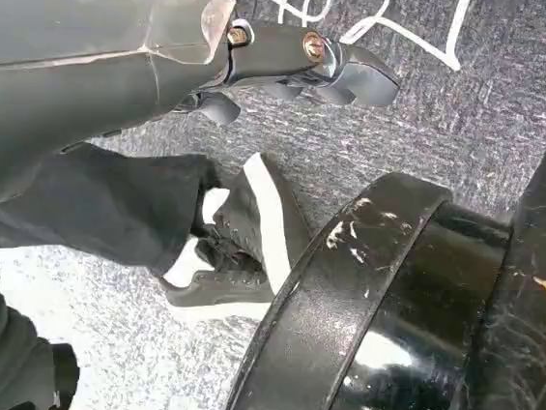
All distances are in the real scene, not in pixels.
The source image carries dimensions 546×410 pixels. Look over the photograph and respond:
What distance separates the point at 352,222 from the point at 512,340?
3.9 cm

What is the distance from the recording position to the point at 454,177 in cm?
64.4

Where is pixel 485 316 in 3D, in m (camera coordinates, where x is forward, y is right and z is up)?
(0.075, 0.040, -0.021)

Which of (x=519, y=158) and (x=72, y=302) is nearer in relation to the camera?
(x=519, y=158)

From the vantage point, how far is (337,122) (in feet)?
2.460

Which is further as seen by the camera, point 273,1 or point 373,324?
point 273,1

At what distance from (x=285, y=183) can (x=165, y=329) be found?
48.7 centimetres

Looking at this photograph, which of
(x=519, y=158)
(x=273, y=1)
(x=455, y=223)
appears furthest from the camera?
(x=273, y=1)

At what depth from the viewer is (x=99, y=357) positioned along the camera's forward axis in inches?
43.15

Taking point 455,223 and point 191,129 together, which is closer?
point 455,223

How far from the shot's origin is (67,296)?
117.0 cm

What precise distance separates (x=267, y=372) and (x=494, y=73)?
0.679 meters

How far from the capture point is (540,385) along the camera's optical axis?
0.195ft

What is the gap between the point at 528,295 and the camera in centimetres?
7.3

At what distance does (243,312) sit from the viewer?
76.0 centimetres

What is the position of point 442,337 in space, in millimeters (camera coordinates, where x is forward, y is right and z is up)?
(77, 32, -25)

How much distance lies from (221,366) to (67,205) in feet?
1.531

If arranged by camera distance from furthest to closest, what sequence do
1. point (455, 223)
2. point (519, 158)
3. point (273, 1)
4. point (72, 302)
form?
point (72, 302), point (273, 1), point (519, 158), point (455, 223)

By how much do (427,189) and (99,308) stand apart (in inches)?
45.25

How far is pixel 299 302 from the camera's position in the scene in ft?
0.273

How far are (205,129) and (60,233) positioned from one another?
1.172ft

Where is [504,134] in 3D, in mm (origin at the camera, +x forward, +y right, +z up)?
(609, 352, 106)

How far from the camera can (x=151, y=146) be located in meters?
0.987
